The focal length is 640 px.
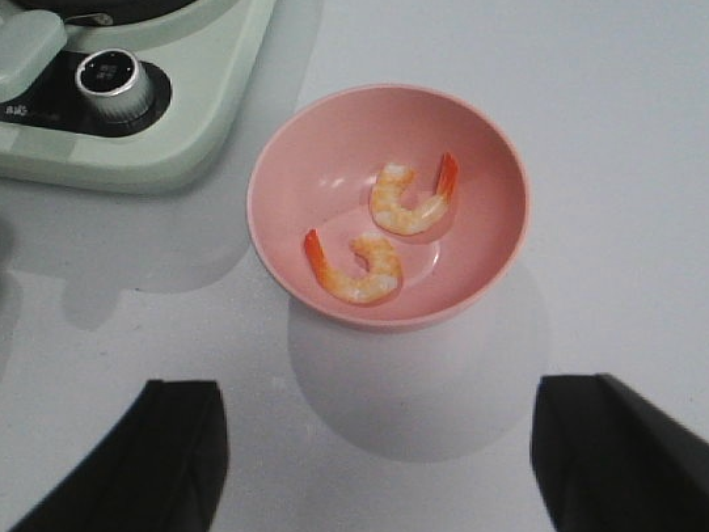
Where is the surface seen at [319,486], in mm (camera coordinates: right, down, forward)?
(-17, 103, 306)

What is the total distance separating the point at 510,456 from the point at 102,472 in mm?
247

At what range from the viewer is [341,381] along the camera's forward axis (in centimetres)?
32.8

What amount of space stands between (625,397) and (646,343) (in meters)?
0.26

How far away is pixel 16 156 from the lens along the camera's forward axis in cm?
33.0

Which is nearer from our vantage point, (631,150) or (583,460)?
(583,460)

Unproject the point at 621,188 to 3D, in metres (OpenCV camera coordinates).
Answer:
(0.153, -0.045, 0.369)

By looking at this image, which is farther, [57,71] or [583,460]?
[57,71]

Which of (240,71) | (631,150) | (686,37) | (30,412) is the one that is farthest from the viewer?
(686,37)

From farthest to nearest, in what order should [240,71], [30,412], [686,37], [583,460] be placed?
[686,37]
[240,71]
[30,412]
[583,460]

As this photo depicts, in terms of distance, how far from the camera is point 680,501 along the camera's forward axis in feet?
0.25

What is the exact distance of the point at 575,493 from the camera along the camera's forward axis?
8.9cm

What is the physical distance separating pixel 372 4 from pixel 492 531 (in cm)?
33.8

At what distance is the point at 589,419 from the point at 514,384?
0.775ft

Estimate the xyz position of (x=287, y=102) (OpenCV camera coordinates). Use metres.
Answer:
(-0.042, -0.103, 0.408)

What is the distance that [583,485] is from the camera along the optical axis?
8.5cm

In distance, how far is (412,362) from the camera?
330 millimetres

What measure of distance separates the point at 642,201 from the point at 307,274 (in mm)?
194

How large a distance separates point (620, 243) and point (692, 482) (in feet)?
0.98

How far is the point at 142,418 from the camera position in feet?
0.35

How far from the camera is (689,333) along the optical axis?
0.33 metres

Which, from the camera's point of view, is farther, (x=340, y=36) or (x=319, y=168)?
(x=340, y=36)

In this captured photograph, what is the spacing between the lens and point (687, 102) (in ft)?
1.29
